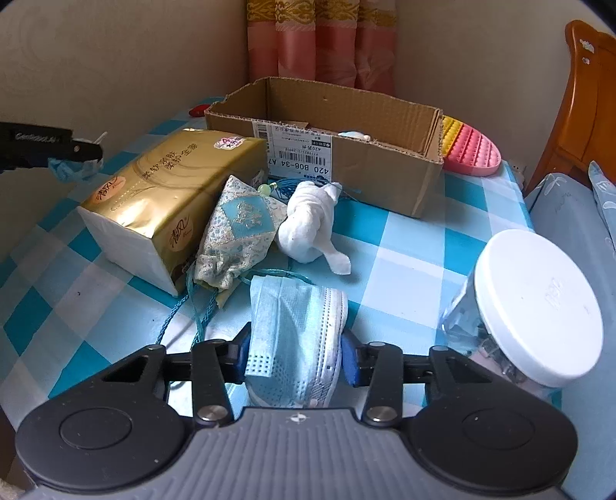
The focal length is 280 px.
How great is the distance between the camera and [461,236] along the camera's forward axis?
23.7 cm

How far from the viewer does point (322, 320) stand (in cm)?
12.9

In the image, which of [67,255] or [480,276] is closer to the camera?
[480,276]

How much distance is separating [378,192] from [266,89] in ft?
0.733

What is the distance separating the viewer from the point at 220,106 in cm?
26.3

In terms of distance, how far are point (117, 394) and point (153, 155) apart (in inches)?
8.19

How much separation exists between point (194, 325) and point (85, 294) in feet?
0.359

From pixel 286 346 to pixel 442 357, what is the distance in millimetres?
65

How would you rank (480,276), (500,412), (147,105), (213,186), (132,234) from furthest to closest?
1. (147,105)
2. (213,186)
3. (132,234)
4. (480,276)
5. (500,412)

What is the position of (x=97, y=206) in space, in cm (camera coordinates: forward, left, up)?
(16.5, 14.3, 4.1)

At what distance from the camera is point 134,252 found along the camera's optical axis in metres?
0.167

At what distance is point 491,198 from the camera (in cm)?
28.6

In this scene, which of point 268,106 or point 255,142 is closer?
point 255,142

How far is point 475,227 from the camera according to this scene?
24.8 centimetres

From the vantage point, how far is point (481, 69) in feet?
2.236

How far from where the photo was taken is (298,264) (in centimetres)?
20.8

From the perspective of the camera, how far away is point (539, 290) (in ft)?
0.364

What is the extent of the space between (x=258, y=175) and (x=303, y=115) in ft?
0.556

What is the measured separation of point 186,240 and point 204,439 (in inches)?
5.75

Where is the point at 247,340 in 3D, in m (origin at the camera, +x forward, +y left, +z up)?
(0.118, 0.021, -0.032)

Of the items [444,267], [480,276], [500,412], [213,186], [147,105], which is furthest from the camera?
[147,105]

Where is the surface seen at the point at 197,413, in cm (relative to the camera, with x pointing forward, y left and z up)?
(5.6, 2.3, -3.4)
